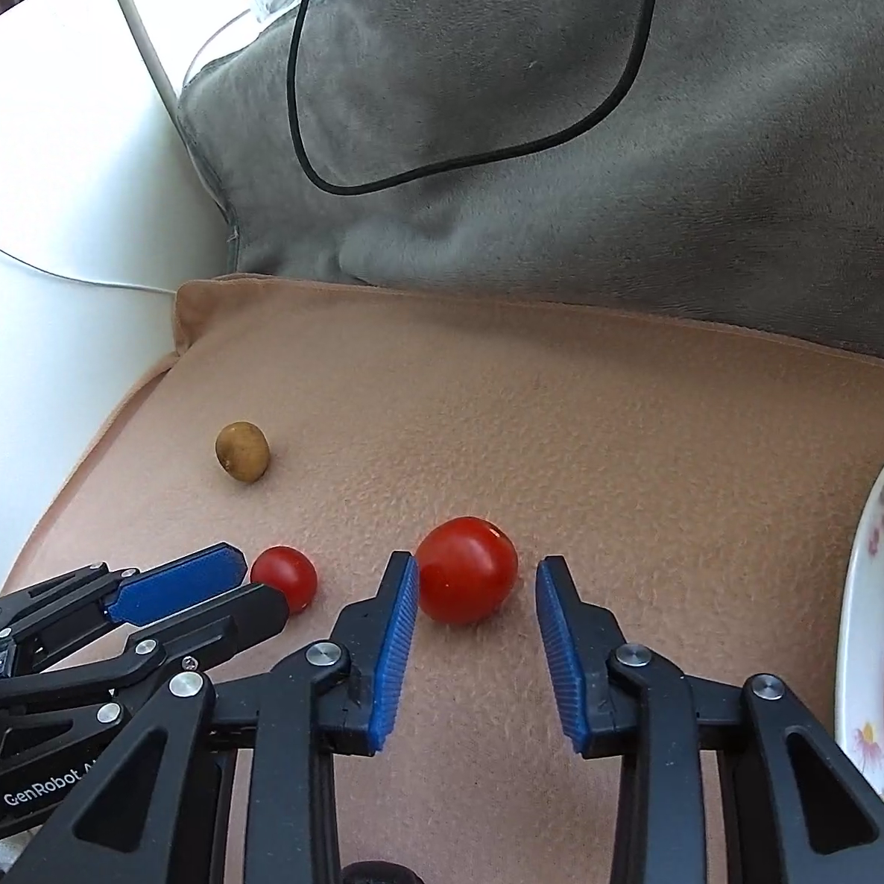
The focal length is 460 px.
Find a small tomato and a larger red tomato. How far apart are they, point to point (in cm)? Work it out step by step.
Small tomato: pixel (283, 575), depth ~ 14.7 cm
Larger red tomato: pixel (466, 569), depth ~ 12.3 cm
Difference across the image ~ 6.5 cm
Depth difference = 14.7 - 12.3 = 2.4 cm
Distance = sqrt(difference across the image**2 + depth difference**2) = sqrt(6.5**2 + 2.4**2) = 6.9 cm
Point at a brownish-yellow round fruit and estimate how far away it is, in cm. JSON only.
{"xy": [244, 449], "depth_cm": 19.4}
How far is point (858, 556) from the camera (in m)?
0.082
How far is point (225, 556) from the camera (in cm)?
13.7
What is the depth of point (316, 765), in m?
0.052
